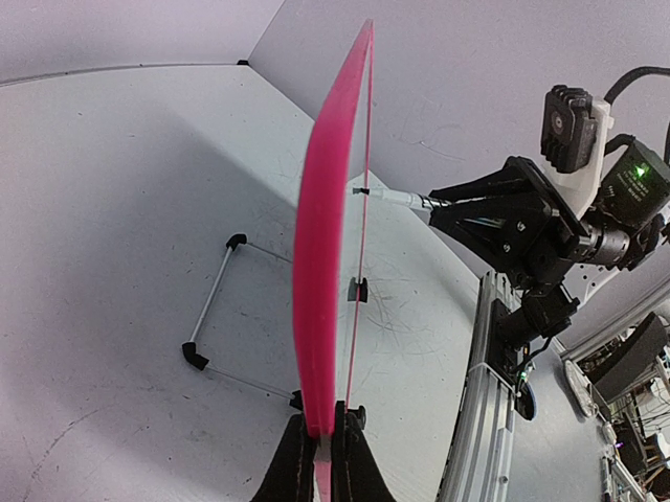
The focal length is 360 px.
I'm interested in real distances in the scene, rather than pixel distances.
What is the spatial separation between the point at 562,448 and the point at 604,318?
1.194 feet

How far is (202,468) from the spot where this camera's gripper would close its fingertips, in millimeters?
191

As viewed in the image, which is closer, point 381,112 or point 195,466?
point 195,466

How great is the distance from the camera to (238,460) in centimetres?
23.6

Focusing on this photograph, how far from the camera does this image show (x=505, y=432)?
15.94 inches

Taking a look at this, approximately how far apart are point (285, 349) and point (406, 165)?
522 mm

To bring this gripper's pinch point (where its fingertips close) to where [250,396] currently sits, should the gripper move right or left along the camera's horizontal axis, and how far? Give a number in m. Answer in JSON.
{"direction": "left", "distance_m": 0.064}

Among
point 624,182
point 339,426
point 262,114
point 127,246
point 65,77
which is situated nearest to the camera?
point 339,426

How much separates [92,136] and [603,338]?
1074mm

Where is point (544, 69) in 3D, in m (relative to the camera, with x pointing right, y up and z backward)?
(0.416, 0.333, -0.534)

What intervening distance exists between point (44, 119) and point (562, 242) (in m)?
0.537

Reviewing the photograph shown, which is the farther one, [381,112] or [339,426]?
[381,112]

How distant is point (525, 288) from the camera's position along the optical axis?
0.779 feet

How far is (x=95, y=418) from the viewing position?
194 mm

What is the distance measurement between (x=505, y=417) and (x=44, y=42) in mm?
856

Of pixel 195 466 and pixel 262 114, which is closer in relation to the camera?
pixel 195 466

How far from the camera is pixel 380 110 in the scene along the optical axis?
0.707 meters

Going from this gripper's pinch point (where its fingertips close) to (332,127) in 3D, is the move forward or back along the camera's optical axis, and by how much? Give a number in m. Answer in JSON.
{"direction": "back", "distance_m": 0.032}

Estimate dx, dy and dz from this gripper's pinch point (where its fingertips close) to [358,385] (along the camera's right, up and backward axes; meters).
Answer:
(0.034, -0.095, -0.258)

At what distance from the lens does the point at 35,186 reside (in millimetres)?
269

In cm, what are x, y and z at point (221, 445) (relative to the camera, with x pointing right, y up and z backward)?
(-8.1, -15.5, -23.7)

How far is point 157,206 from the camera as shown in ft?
1.155

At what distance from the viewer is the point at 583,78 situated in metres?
0.504

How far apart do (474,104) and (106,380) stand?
28.17 inches

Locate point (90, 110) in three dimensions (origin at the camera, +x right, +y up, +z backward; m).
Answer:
(-0.310, 0.177, -0.376)

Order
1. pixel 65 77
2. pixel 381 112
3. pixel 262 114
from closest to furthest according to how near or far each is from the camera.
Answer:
pixel 65 77 < pixel 262 114 < pixel 381 112

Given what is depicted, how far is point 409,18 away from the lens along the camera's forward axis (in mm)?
607
